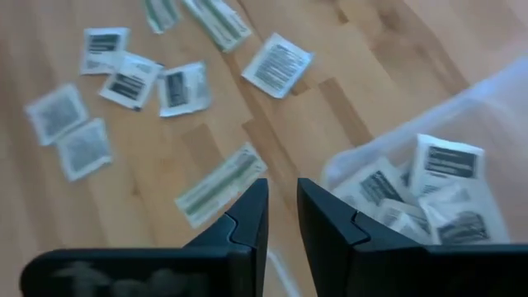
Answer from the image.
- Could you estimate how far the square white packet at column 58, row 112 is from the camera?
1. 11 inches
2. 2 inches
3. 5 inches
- 1
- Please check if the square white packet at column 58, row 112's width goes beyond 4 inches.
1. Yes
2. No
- 2
